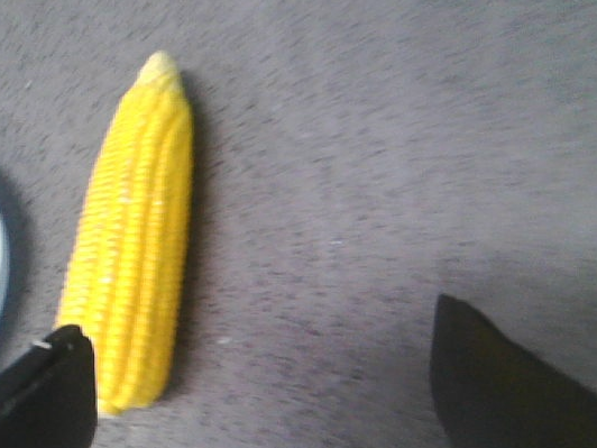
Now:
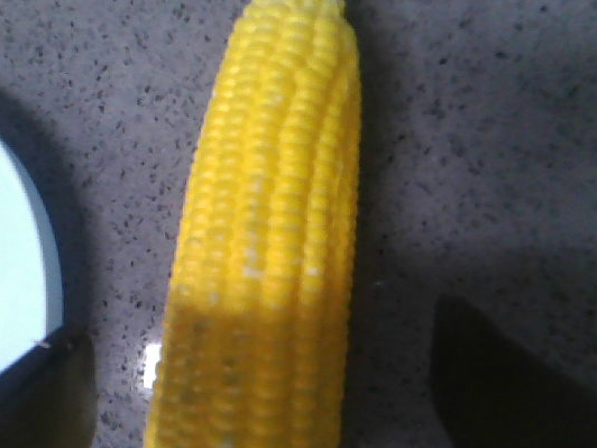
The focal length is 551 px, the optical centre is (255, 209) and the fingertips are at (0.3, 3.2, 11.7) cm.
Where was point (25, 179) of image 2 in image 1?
out of view
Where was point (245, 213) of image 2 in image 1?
[121, 174]
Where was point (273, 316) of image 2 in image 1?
[135, 220]
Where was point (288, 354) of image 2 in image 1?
[143, 238]
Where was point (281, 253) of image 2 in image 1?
[140, 191]
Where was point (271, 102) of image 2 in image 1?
[137, 126]
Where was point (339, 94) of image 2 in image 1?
[176, 125]
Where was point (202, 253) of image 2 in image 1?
[98, 196]
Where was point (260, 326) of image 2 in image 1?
[128, 224]
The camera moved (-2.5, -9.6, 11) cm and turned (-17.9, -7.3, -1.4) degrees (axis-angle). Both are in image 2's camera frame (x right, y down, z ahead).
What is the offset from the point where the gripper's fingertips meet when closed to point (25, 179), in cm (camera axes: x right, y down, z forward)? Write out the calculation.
Match in image 1: out of view, so can't triangulate
Depth by eye ≈ 18.6 cm
Right of the camera = (x - centre x) · depth / focal length = (25 - 255) · 18.6 / 551 = -7.8 cm
Down from the camera = (y - centre y) · depth / focal length = (179 - 209) · 18.6 / 551 = -1.0 cm
From the fingertips = (right, down, depth) - fingertips = (-7.8, -1.0, 18.6) - (0.3, 3.2, 11.7) = (-8.1, -4.2, 6.9) cm
Between the fingers? no
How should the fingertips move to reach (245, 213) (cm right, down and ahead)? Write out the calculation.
Match in image 1: (121, 174)
Lens distortion: small
Without the rotation = (121, 174) rotated by (17.9, 7.3, 1.4) degrees = (190, -8)
Disparity in y = -8 - 213 = -221 px
Pixels from centre = -8 - 209 = -217 px
Depth = (focal length · move down - pixels from centre · move ahead) / disparity = (551 · (-9.6) - (-217) · 11) / (-221) = (-5289.6 - (-2387)) / (-221) = -2902.6 / (-221) = 13.1 cm
Right of the camera = (x - centre x) · depth / focal length = (245 - 255) · 13.1 / 551 = -0.2 cm
Down from the camera = (y - centre y) · depth / focal length = (213 - 209) · 13.1 / 551 = 0.1 cm
From the fingertips = (right, down, depth) - fingertips = (-0.2, 0.1, 13.1) - (0.3, 3.2, 11.7) = (-0.5, -3.1, 1.4) cm
Between the fingers? no
